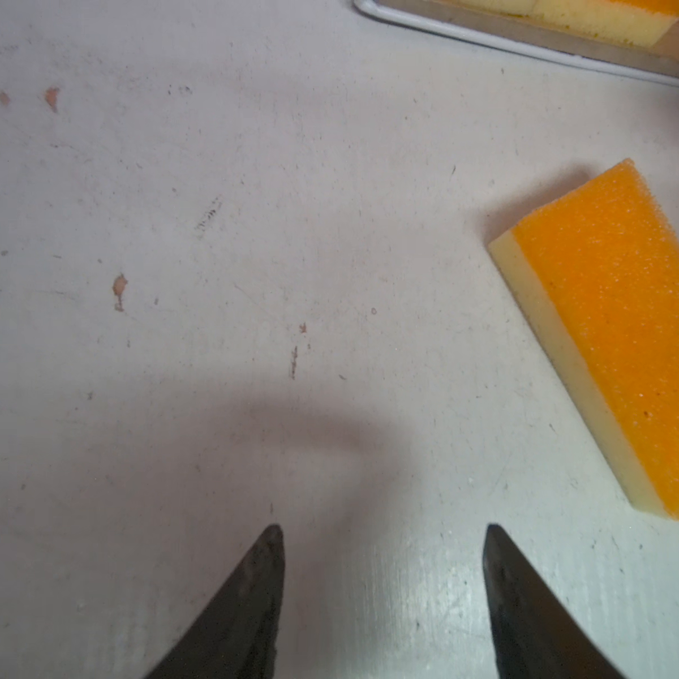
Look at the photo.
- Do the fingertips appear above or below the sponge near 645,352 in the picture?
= below
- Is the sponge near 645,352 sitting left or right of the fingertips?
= right
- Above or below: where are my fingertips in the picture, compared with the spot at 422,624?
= above
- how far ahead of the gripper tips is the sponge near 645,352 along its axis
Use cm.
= 6.6
